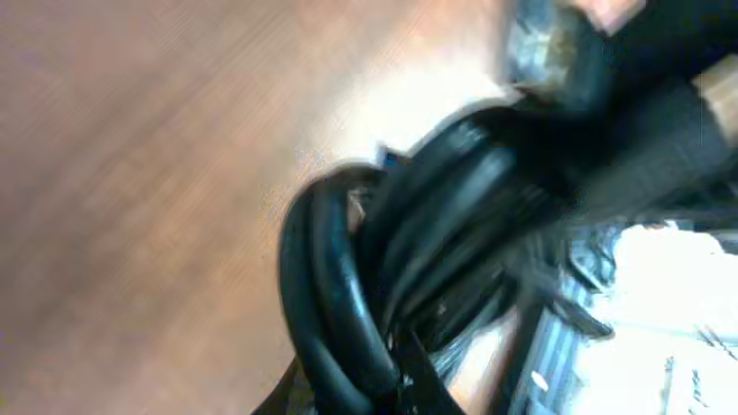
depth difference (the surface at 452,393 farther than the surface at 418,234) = 237 mm
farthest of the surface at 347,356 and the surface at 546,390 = the surface at 546,390
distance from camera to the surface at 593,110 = 75 mm
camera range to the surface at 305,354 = 66 mm
